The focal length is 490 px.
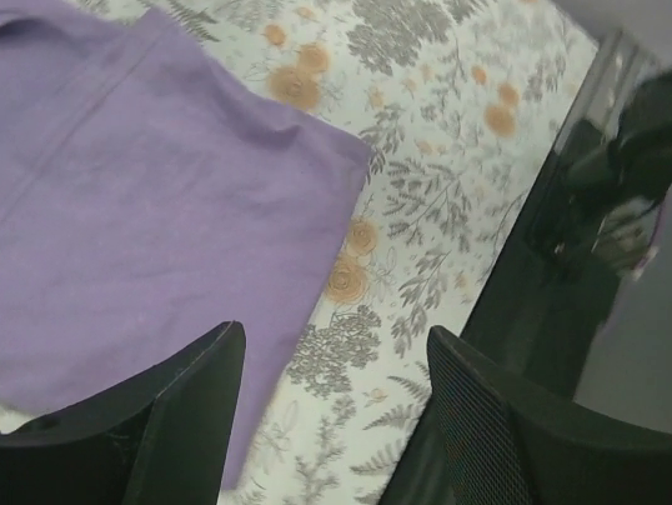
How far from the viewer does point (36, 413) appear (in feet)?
0.913

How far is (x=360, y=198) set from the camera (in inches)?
16.37

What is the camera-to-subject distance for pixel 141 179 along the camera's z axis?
0.350 metres

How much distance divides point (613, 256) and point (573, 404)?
0.489 meters

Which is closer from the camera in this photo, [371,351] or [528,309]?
[371,351]

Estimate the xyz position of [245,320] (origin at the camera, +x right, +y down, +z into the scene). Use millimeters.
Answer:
(-63, 48, 341)

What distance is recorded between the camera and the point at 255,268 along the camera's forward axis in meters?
0.358

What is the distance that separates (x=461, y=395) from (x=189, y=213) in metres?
0.288

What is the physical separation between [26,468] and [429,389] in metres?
0.356

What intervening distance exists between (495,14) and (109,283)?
0.510 m

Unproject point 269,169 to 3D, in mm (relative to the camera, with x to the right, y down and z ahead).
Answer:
(-53, -65, 391)

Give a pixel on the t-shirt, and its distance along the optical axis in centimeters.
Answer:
(109, 208), 33.4 centimeters

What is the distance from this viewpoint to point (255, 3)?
1.454 feet

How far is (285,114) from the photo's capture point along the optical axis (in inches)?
16.08

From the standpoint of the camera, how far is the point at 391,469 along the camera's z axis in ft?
1.129

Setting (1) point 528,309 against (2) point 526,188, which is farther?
(2) point 526,188

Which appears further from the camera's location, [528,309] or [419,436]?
[528,309]

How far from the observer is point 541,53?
58.0 cm
